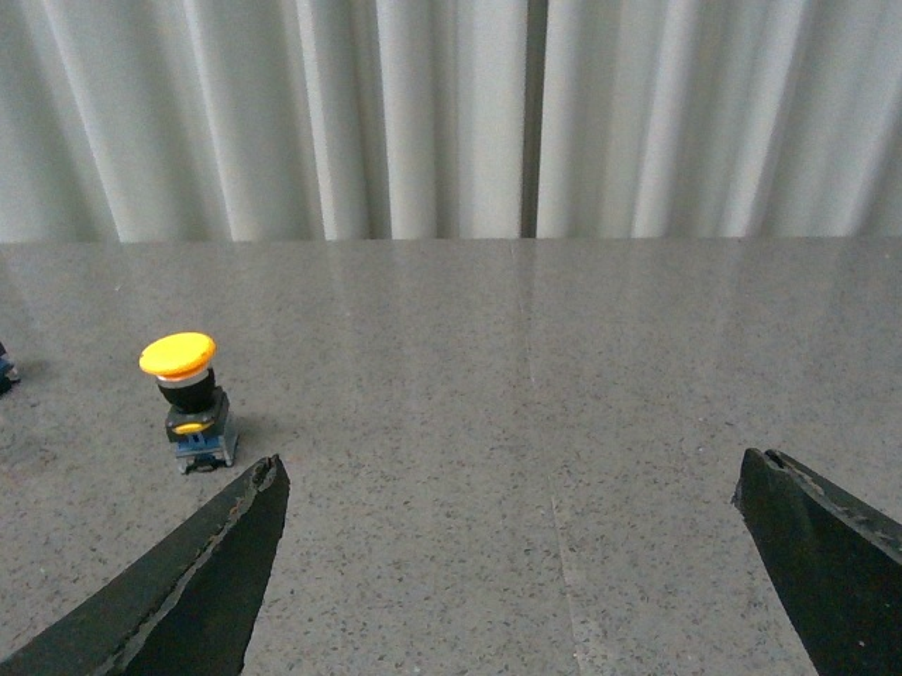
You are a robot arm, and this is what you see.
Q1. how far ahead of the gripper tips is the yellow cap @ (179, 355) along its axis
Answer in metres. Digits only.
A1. 0.180

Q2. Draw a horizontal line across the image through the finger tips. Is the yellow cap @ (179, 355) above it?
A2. yes

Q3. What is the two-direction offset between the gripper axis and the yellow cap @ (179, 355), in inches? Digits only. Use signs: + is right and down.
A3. [-6.1, 3.4]

